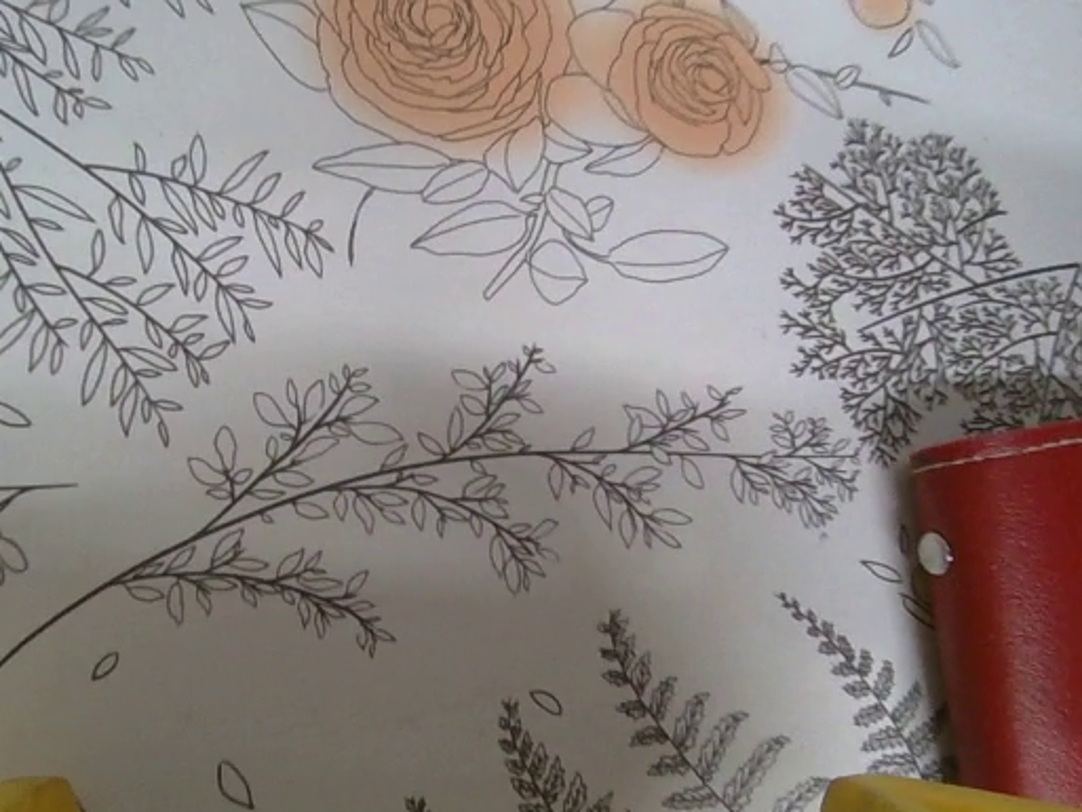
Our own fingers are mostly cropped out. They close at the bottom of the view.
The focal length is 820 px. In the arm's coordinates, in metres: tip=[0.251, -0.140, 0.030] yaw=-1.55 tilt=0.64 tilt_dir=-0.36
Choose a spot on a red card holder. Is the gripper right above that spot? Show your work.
Red card holder: pixel (1042, 612)
Going straight down, the gripper lands at: (444, 780)
Error right in the image ≈ 0.085 m
Error up in the image ≈ 0.021 m
Image right, in the arm's axes = (cos(yaw), sin(yaw)) = (cos(-1.55), sin(-1.55)) = (0.021, -1.000)
Image up, in the arm's axes = (-sin(yaw), cos(yaw)) = (1.000, 0.021)
Move = error right × image right + error up × image up = 0.085 × (0.021, -1.000) + 0.021 × (1.000, 0.021) = (0.023, -0.085) m
Goal = tip + move = (0.251, -0.140) + (0.023, -0.085) = (0.274, -0.225) m
Distance to move = √(0.023² + (-0.085)²) = 0.088 m
Lined up (within 0.02 m)? 0.088 ≥ 0.02, so no
